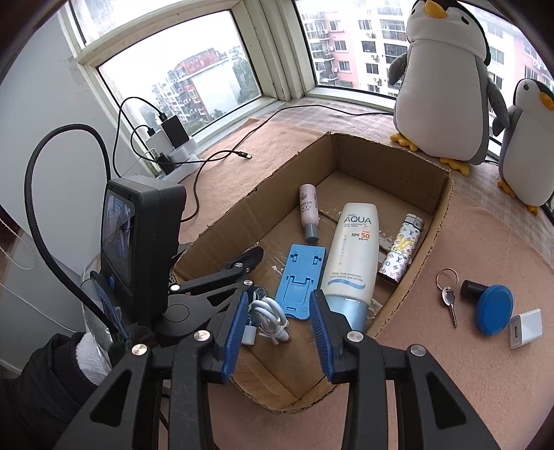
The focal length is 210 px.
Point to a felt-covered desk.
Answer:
[450, 363]

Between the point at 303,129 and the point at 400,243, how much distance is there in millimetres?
310

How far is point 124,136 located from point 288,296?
42.8cm

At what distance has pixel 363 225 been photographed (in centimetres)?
19.3

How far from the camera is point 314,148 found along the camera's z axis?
0.797ft

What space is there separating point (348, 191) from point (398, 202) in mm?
66

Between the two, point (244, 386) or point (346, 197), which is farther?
point (346, 197)

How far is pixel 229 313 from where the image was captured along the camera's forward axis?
0.094 m

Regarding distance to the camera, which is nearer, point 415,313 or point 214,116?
point 415,313

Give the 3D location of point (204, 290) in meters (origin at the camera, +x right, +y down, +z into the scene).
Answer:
(-0.059, 0.039, 0.159)

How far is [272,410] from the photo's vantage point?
10.0 centimetres

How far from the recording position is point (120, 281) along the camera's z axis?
0.099 meters

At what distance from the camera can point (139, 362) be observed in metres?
0.056

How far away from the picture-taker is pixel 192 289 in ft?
0.499

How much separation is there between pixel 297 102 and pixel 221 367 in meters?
0.608

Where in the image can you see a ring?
(448, 298)

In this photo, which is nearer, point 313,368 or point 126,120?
point 313,368

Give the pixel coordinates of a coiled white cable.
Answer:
(270, 318)

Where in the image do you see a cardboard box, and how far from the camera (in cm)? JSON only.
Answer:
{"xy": [429, 242], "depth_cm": 14.0}

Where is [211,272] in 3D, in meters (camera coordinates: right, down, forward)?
(-0.074, 0.035, 0.225)

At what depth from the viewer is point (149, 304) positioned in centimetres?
10.0
